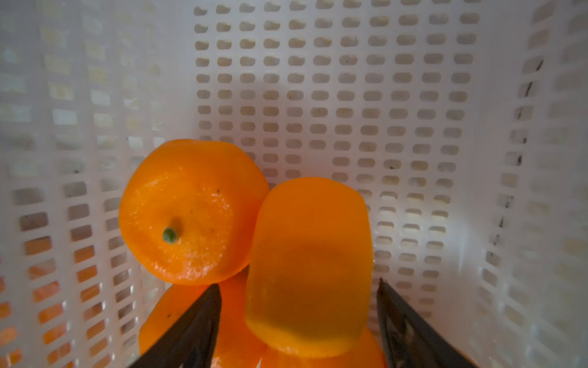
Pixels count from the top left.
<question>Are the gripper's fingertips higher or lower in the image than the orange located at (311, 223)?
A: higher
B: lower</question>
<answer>B</answer>
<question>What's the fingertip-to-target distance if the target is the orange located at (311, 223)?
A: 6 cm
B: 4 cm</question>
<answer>B</answer>
